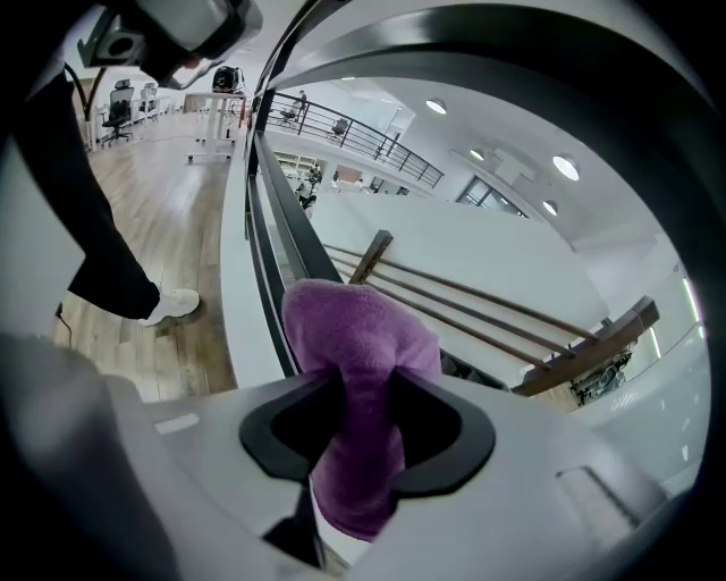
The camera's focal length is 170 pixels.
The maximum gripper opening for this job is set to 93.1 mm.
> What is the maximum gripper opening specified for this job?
The maximum gripper opening is 93.1 mm.
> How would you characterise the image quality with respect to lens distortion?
Strong fisheye distortion with dark corners.
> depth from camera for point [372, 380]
8.4 cm
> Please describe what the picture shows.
A fisheye view shows a gripper with black jaws holding a purple cloth beside a railing in a bright, multi-level indoor space, with a person standing to the left.
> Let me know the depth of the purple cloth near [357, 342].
8.8 cm
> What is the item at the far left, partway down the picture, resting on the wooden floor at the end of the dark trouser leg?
It is a white shoe.
